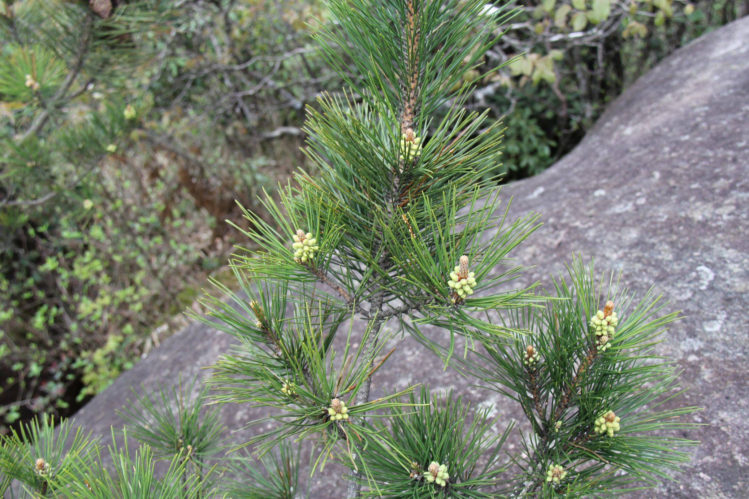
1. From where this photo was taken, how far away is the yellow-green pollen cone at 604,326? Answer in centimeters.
The yellow-green pollen cone at 604,326 sits about 47.1 cm away.
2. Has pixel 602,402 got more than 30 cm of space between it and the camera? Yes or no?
Yes.
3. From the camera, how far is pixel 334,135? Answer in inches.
Its depth is about 20.1 in.
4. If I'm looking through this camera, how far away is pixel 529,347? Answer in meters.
0.522 m or so.
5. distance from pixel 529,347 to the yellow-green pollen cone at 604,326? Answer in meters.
Somewhere around 0.075 m.
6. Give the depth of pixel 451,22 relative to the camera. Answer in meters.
It's 0.506 m away.
